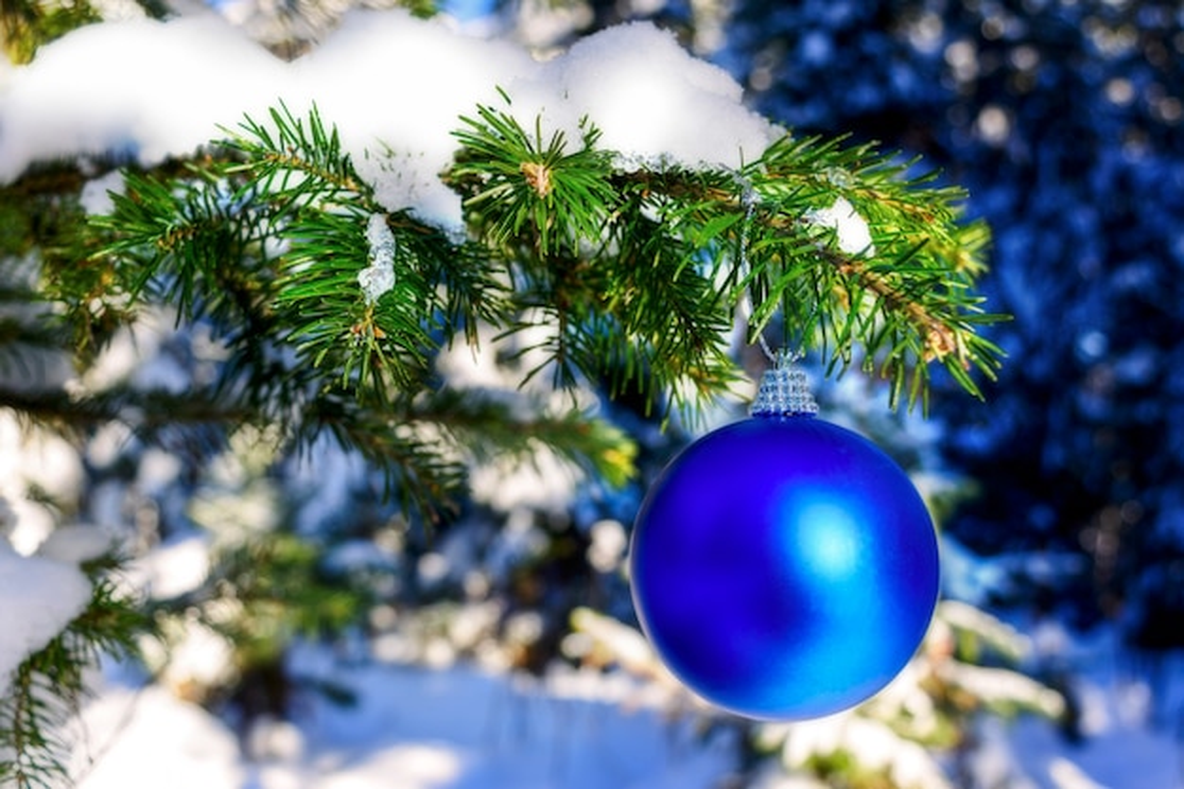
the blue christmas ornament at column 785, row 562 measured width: 0.07 m
